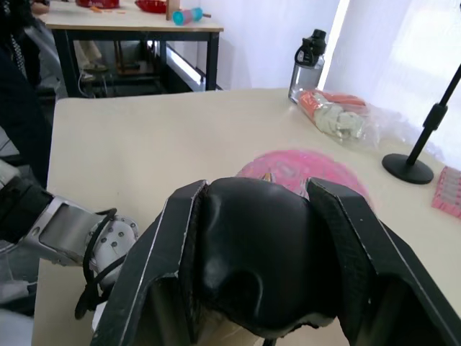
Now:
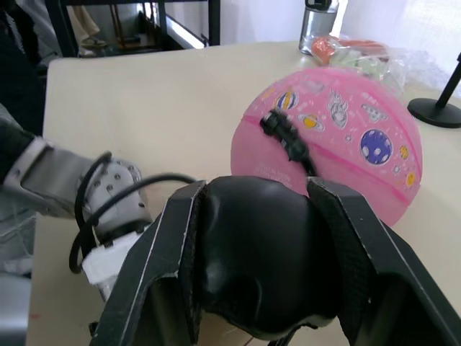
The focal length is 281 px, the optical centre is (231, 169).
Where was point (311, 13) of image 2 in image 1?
[300, 68]
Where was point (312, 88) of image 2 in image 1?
[289, 170]
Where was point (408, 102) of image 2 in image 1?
[382, 157]
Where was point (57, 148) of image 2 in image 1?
[71, 205]
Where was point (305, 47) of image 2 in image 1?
[293, 97]
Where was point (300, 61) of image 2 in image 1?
[289, 110]
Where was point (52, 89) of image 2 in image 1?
[59, 129]
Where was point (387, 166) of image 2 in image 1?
hidden
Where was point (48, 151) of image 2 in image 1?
[63, 208]
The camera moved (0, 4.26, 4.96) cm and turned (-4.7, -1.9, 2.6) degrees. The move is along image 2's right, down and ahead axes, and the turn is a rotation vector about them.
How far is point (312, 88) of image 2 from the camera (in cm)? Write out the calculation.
In image 1: (289, 170)
Lens distortion: small
Corrected for the turn = (289, 170) rotated by (4.7, 1.9, -2.6) degrees = (298, 144)
Parallax in y = 144 - 88 = 56 px
Pixels from centre = 144 - 169 = -25 px
Depth = (focal length * move down - pixels from centre * move ahead) / parallax = (281 * 4.26 - (-25) * 4.96) / 56 = (1197.06 - (-124)) / 56 = 1321.06 / 56 = 23.6 cm
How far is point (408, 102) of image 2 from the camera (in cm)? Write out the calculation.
In image 1: (382, 157)
Lens distortion: small
Corrected for the turn = (382, 157) rotated by (4.7, 1.9, -2.6) degrees = (394, 126)
Parallax in y = 126 - 102 = 24 px
Pixels from centre = 126 - 169 = -43 px
Depth = (focal length * move down - pixels from centre * move ahead) / parallax = (281 * 4.26 - (-43) * 4.96) / 24 = (1197.06 - (-213.28)) / 24 = 1410.34 / 24 = 58.8 cm
